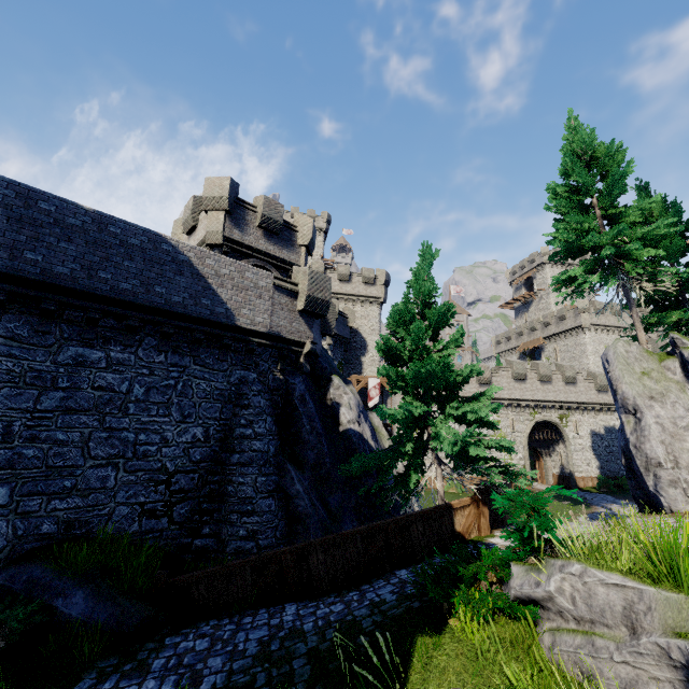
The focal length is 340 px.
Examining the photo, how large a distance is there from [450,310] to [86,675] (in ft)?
42.1

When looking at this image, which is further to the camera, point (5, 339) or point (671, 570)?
point (5, 339)

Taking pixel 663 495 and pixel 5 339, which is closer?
pixel 5 339

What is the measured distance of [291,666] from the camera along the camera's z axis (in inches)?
231

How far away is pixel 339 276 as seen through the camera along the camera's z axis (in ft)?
131

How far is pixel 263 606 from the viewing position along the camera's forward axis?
857 cm

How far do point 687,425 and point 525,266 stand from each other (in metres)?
64.4

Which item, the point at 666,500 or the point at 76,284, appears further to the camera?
the point at 666,500

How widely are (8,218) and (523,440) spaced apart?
126 ft

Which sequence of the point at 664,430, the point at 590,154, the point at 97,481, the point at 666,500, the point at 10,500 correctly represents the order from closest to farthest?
the point at 10,500, the point at 97,481, the point at 666,500, the point at 664,430, the point at 590,154

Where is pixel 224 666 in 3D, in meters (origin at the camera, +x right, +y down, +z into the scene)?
(-2.15, 5.77, 6.17)

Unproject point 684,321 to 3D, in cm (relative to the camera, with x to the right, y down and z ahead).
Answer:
(1701, -116, 1725)

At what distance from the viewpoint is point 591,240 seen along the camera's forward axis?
1566 centimetres

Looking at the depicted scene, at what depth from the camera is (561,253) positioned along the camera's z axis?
17953mm

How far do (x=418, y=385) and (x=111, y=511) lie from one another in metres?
9.90

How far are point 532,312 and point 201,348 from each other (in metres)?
68.3

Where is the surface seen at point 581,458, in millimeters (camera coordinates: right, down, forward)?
(24010, 11488, 34844)

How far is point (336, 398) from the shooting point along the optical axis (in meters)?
15.5

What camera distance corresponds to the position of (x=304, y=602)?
8.40 m

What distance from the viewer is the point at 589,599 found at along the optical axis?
14.6 feet

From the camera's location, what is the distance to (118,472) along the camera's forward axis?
995cm

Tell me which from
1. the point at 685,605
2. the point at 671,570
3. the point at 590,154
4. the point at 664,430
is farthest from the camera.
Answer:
the point at 590,154

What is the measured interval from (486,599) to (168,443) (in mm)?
9617
